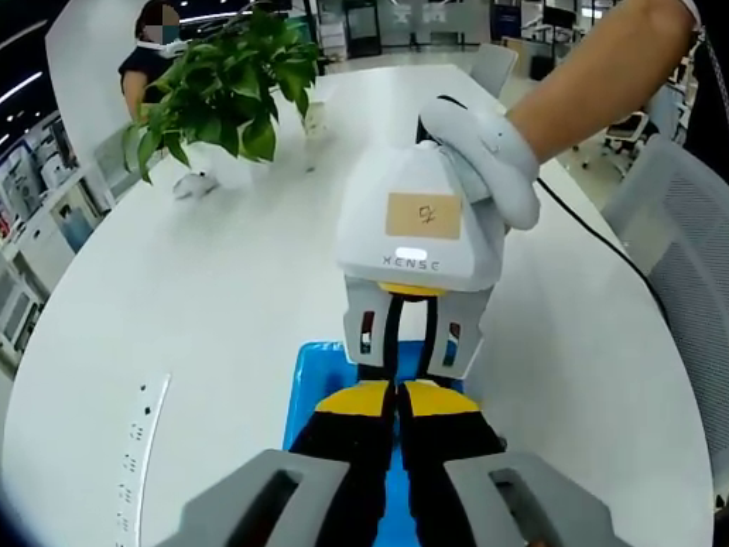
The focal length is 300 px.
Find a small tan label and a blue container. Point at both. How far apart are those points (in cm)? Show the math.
Small tan label: at (414, 214), depth ~ 10.1 cm
Blue container: at (324, 372), depth ~ 23.0 cm
Gap across the image ~ 13.4 cm
Depth gap = 23.0 - 10.1 = 12.9 cm
Straight-line distance = sqrt(gap across the image**2 + depth gap**2) = sqrt(13.4**2 + 12.9**2) = 18.6 cm
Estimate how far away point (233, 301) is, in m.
0.320
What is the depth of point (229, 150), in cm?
40.0
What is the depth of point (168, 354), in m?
0.263
